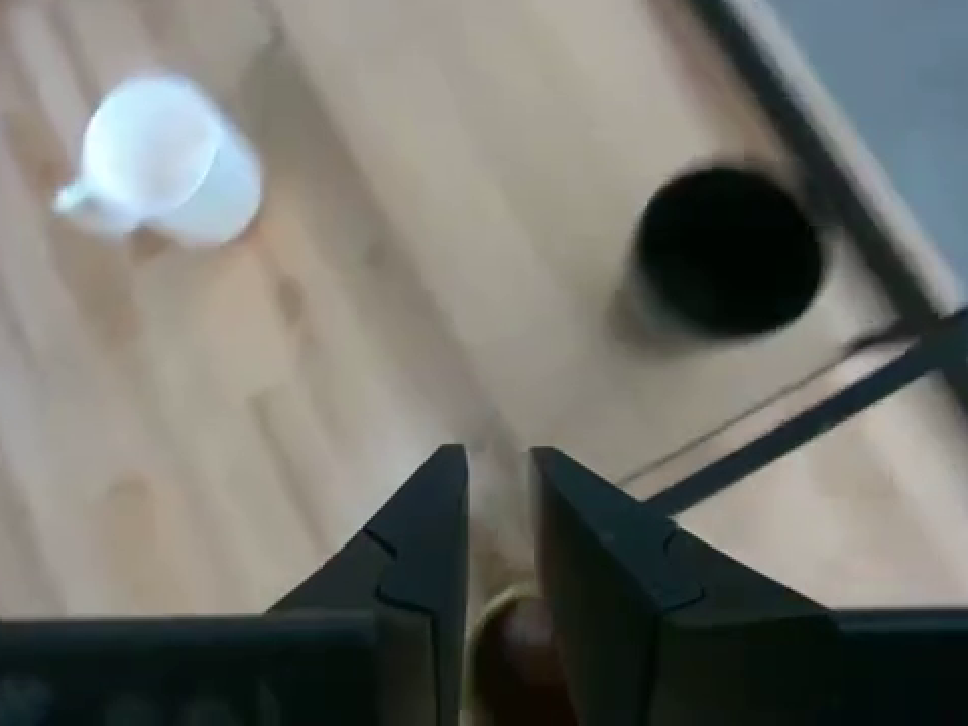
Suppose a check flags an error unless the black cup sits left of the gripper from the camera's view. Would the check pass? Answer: No
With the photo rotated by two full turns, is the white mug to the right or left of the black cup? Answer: Left
